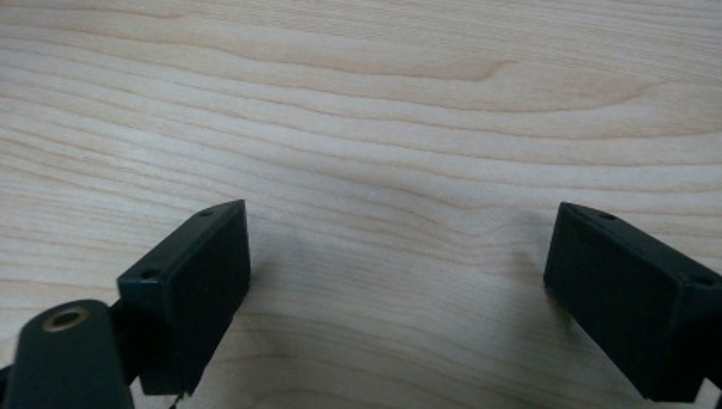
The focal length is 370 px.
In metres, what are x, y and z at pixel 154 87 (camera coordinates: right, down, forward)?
(-0.075, -0.043, 0.135)

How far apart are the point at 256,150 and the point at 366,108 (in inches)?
1.60

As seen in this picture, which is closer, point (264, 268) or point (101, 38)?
point (264, 268)

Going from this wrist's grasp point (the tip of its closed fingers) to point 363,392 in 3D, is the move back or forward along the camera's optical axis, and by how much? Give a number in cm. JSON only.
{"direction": "back", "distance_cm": 2.5}

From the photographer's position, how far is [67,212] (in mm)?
111

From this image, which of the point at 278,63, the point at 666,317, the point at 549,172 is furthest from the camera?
the point at 278,63

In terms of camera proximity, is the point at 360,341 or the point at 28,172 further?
the point at 28,172

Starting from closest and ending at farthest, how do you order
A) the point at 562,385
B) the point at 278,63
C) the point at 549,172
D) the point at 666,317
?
the point at 666,317 < the point at 562,385 < the point at 549,172 < the point at 278,63

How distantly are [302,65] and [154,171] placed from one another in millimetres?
64

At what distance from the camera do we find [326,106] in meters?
0.13

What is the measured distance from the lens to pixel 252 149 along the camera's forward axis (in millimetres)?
121

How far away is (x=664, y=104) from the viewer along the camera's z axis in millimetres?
129

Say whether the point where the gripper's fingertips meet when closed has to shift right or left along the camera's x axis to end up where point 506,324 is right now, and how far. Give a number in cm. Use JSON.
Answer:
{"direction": "right", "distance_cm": 2.9}

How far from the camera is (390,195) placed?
0.370 feet

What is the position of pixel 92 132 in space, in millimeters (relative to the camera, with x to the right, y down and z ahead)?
(-91, -25, 125)

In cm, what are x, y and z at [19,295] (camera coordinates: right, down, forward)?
(-9.2, 2.4, 9.9)

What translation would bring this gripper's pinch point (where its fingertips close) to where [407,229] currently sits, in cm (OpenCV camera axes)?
(0.5, -0.1, -0.5)

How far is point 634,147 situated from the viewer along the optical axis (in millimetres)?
121

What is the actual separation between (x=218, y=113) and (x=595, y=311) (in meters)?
0.12

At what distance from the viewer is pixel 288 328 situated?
95mm

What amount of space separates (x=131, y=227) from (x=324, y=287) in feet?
0.20

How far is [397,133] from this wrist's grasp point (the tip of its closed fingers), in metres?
0.03

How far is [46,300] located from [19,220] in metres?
0.03

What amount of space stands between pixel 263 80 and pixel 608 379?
0.453 feet

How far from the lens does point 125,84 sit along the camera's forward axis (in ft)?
0.44

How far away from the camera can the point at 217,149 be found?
0.12 meters

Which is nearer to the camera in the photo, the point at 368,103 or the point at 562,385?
the point at 562,385
